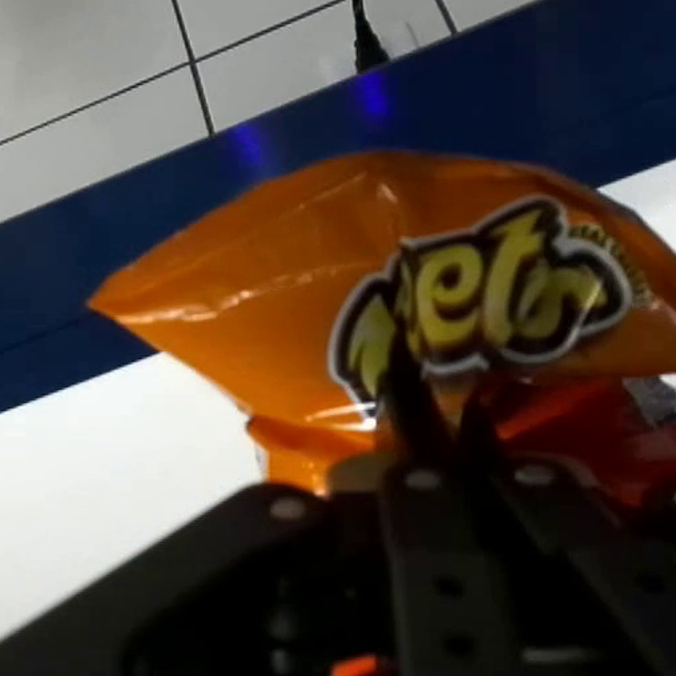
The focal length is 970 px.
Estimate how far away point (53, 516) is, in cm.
38.6
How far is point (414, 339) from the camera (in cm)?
14.6
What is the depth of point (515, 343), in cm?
14.5
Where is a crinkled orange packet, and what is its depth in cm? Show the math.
Location: (471, 256)
Edges: (390, 152), (461, 407)
Size in pixels = √((461 - 390)² + (407 - 152)²) = 265 px
Physical size ≈ 4.1 cm
Depth = focal length × physical size / size in pixels = 970 × 4.1 / 265 = 15.0 cm
